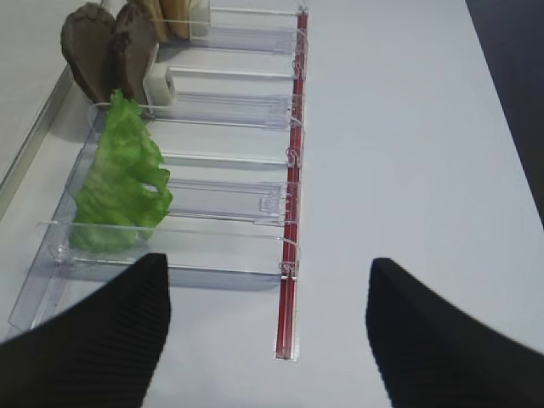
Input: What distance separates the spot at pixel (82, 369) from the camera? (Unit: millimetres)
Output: approximately 69 millimetres
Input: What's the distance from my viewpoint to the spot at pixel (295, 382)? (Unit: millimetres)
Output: approximately 267 millimetres
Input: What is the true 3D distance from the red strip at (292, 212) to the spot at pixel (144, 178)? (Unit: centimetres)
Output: approximately 12.4 centimetres
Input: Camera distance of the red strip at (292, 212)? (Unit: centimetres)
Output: approximately 34.0 centimetres
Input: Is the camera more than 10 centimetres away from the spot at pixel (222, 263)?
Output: yes
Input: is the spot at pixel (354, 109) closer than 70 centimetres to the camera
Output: yes
